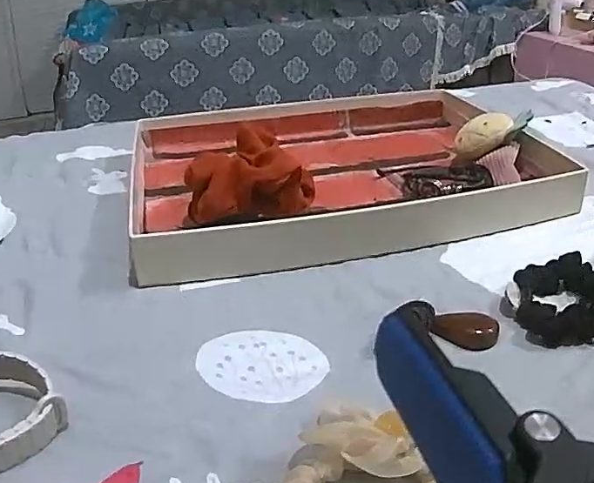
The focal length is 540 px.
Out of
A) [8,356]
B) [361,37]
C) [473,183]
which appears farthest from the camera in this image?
[361,37]

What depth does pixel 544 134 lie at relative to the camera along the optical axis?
0.512 metres

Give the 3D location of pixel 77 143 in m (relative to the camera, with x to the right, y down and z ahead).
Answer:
(-0.234, -0.104, 0.535)

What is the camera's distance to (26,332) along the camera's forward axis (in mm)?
262

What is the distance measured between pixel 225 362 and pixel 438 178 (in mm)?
238

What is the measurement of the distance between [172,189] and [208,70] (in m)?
1.210

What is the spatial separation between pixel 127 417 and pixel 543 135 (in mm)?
474

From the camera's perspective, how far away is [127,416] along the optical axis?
219 mm

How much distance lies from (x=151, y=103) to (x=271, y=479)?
147.1cm

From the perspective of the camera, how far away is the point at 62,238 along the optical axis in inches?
14.06

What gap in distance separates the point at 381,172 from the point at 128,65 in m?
1.223

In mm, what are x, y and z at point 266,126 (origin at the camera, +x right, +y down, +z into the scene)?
(-29, -113, 524)

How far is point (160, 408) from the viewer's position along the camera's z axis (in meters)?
0.225

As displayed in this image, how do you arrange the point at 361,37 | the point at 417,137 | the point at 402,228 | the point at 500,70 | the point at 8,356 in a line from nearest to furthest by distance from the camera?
1. the point at 8,356
2. the point at 402,228
3. the point at 417,137
4. the point at 361,37
5. the point at 500,70

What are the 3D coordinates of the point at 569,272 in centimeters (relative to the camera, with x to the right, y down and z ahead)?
(16.3, 2.4, 29.0)

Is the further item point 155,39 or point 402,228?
point 155,39

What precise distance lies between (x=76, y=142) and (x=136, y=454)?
1.418ft

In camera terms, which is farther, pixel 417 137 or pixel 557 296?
pixel 417 137

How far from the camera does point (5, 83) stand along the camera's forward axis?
3035 millimetres

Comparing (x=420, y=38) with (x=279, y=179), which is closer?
(x=279, y=179)

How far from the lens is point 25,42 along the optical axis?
2.971 m

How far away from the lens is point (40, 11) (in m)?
2.926

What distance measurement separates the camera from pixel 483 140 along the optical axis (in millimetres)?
420
